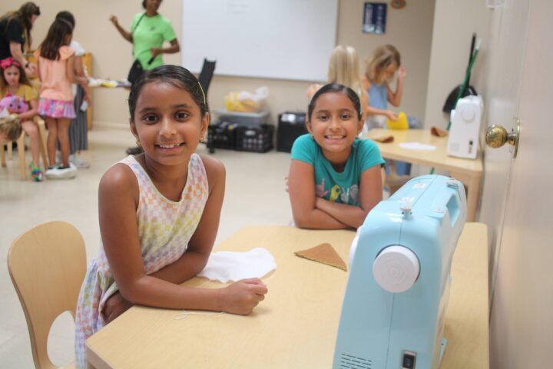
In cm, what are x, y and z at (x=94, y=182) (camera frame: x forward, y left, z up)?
(482, 164, 2)

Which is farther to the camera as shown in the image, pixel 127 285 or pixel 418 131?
pixel 418 131

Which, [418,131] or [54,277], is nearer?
[54,277]

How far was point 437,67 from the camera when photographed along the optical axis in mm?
4316

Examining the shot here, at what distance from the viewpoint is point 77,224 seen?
3725mm

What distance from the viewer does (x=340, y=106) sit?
1.78m

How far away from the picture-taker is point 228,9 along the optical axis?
6730 millimetres

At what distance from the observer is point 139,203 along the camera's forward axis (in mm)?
1198

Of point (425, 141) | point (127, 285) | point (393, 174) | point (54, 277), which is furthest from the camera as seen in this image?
point (393, 174)

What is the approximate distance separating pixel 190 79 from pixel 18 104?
4116 millimetres

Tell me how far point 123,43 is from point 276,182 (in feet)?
11.4

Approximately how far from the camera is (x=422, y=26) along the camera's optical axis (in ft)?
19.8

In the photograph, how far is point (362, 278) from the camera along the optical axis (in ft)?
2.74

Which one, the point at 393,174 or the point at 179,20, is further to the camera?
the point at 179,20

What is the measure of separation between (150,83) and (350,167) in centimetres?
87

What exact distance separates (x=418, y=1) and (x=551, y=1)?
17.3 feet

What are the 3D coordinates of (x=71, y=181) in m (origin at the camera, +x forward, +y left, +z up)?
(4.82, 1.85, 0.03)

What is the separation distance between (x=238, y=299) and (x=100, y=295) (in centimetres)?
39

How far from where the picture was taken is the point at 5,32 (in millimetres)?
4926

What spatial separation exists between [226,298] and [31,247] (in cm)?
58

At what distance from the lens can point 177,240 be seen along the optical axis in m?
1.31

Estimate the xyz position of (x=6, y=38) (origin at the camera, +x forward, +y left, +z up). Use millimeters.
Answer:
(4945, 2510, 1360)

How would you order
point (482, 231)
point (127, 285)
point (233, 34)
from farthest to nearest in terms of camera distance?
point (233, 34) → point (482, 231) → point (127, 285)
